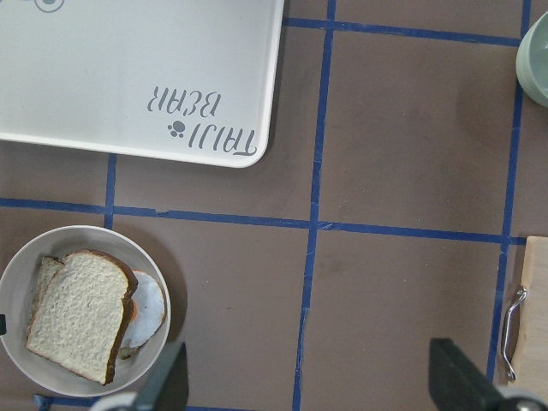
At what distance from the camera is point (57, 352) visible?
44.7 cm

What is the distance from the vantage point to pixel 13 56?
46.4 centimetres

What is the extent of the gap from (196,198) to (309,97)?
181 mm

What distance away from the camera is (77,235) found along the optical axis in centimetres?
46.0

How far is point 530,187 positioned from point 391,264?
7.63 inches

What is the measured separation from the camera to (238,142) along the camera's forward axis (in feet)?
1.55

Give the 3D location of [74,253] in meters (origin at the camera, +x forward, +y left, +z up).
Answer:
(0.447, 0.226, -0.053)

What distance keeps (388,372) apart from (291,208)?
235 mm

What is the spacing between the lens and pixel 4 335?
45.6 cm

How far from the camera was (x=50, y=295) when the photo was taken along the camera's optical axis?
17.65 inches

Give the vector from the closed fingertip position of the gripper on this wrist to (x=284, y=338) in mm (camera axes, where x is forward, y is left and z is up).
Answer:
(325, 1, -104)

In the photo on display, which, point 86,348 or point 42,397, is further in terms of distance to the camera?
point 42,397

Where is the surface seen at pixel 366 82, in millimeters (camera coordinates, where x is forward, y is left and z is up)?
(474, -107, 146)

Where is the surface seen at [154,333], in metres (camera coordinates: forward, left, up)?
(0.466, 0.142, -0.150)

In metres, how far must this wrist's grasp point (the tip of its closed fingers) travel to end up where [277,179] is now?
0.33

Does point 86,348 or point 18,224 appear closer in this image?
point 86,348

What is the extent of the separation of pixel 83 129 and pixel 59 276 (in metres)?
0.17

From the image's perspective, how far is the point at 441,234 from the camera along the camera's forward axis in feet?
1.59

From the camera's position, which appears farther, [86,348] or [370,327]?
[370,327]

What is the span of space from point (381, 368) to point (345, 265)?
135 mm

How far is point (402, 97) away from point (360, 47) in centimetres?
7.8

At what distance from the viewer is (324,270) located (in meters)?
0.48

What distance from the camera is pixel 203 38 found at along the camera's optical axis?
467 mm

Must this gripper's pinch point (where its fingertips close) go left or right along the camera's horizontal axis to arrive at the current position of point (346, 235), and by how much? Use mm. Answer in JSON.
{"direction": "right", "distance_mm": 74}

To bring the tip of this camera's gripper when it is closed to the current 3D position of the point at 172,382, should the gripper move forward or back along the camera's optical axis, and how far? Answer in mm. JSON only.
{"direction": "back", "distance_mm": 33}
